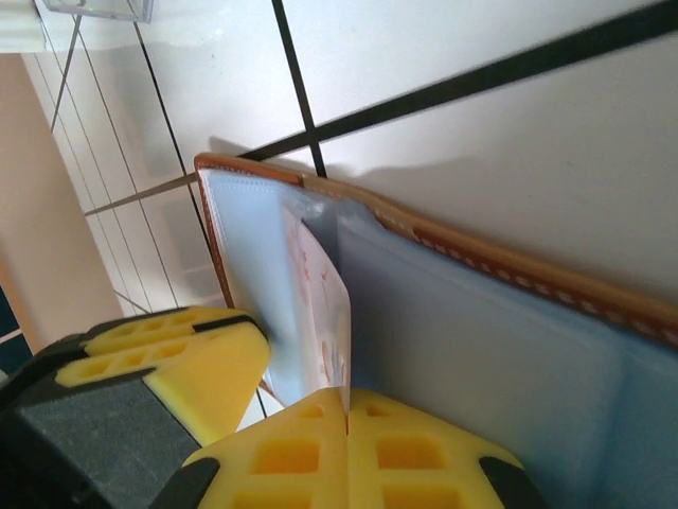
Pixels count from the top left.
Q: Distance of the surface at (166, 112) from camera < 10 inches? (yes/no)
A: Yes.
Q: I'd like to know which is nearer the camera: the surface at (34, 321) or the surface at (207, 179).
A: The surface at (207, 179).
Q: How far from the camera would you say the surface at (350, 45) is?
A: 3.3 inches.
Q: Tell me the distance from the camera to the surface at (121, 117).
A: 9.1 inches.
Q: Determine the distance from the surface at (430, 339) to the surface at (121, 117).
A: 8.8 inches.
